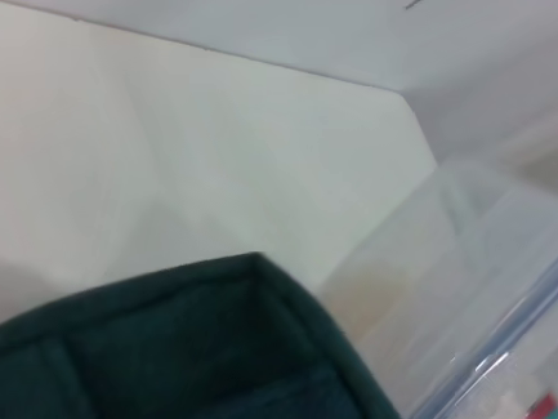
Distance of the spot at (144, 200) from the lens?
0.483 m

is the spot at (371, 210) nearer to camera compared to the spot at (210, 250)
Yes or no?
no

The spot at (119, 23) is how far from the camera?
0.527 m

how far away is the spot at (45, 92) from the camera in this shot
0.453 m

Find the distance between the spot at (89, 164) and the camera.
0.457 m

